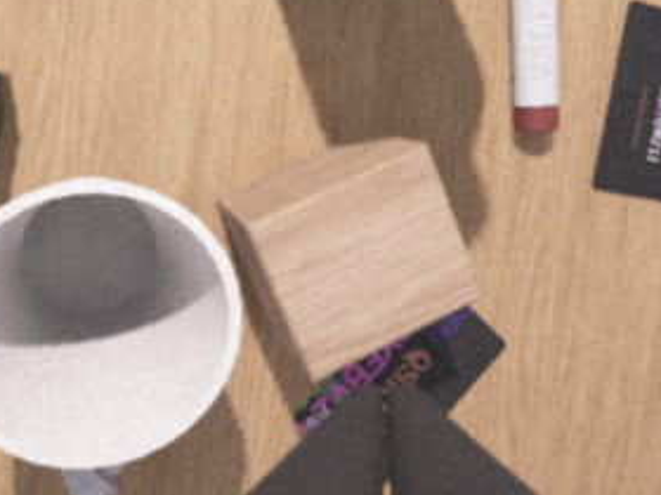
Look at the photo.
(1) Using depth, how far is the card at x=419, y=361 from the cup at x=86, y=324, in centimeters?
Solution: Roughly 14.0 centimeters.
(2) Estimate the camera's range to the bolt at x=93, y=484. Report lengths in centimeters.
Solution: 34.0 centimeters from the camera.
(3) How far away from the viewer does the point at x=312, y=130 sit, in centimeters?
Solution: 35.9 centimeters or so.
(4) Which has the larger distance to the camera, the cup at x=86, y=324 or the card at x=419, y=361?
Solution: The card, I'd say.
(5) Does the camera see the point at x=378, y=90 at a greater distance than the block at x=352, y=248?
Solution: Yep
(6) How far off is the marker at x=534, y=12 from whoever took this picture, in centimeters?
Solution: It's roughly 35.6 centimeters from the lens.
